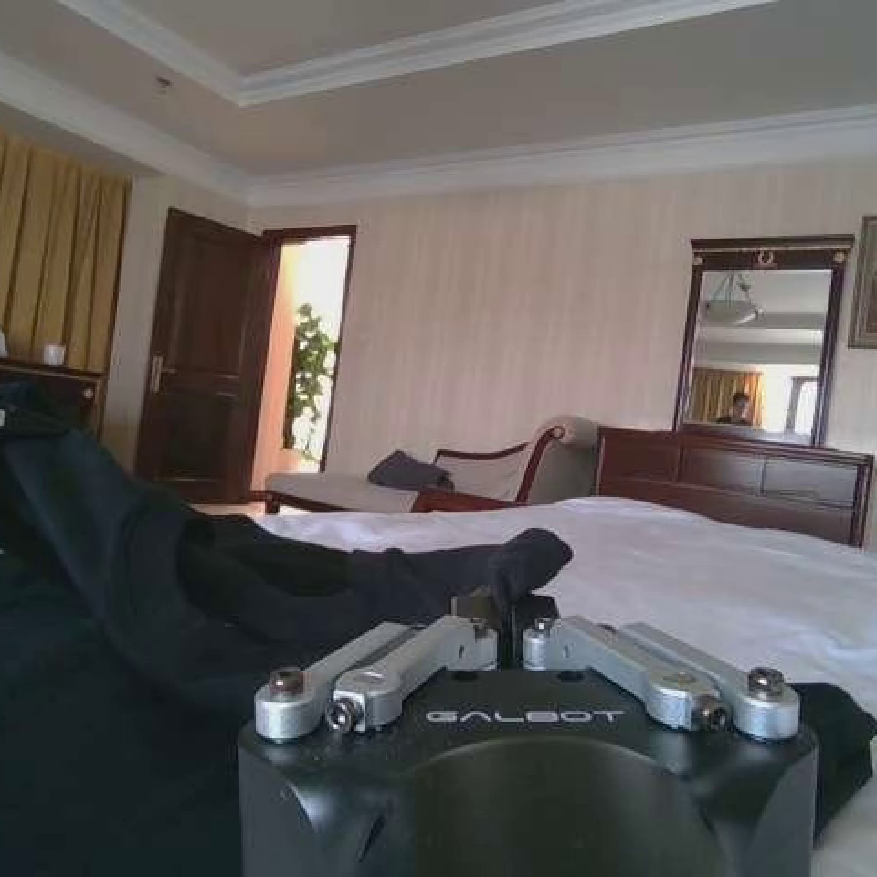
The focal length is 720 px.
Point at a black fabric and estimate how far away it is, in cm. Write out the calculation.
Location: (402, 474)
Endpoints: (377, 465), (451, 480)
Span in the image = √((451 - 377)² + (480 - 465)²) = 76 px
Physical span ≈ 45.7 cm
Distance from the camera = focal length · physical span / span in the image = 720 · 45.7 / 76 = 432.9 cm
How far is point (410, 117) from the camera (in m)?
3.986
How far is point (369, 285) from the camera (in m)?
4.841
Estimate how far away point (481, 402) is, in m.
4.316
